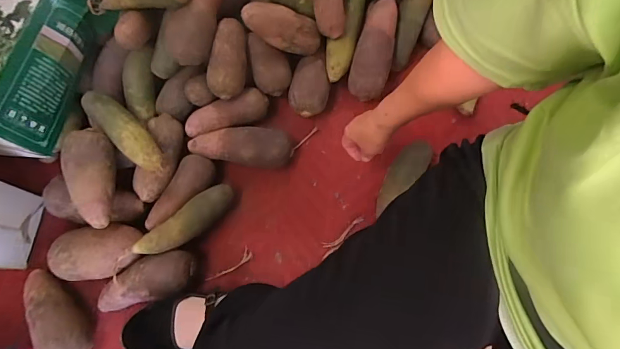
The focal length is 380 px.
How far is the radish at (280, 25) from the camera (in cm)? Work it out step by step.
Edges: (241, 9), (320, 46)
True size: about 15.9 cm
Size in pixels = sqrt((320 - 241)^2 + (46 - 9)^2) = 87 px
Distance = focal length * true size / size in pixels = 380 * 15.9 / 87 = 69.4 cm
